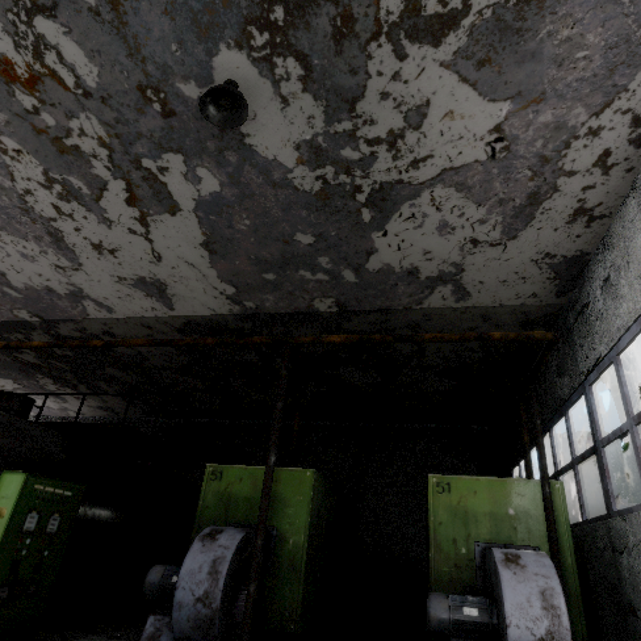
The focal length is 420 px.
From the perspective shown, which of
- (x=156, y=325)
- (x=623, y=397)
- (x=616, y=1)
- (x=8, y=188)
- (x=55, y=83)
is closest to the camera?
(x=616, y=1)

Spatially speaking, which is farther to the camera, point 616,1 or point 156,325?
point 156,325

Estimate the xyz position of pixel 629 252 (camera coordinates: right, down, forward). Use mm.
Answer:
(4613, -987, 6203)

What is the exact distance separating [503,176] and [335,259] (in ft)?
10.9

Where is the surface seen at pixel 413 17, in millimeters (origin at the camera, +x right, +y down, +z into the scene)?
(1006, -3234, 4750)

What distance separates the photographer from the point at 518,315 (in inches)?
372

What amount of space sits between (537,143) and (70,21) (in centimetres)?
596

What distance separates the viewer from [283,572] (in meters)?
6.38

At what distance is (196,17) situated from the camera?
501cm

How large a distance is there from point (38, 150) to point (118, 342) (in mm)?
3166

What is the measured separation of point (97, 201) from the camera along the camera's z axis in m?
7.70

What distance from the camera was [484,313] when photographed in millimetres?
9499

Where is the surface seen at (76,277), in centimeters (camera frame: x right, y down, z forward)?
(-557, -93, 992)

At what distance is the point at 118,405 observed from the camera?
18596 mm

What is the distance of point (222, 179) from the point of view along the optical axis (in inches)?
274

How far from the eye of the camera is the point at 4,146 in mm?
6869

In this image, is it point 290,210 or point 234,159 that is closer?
point 234,159

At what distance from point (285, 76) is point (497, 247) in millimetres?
4559

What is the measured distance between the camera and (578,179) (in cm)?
623

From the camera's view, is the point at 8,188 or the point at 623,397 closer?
the point at 623,397

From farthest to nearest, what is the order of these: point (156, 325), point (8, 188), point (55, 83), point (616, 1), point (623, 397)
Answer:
point (156, 325)
point (8, 188)
point (623, 397)
point (55, 83)
point (616, 1)

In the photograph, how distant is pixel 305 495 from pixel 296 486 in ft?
0.75

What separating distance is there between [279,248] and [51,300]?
6.61 metres
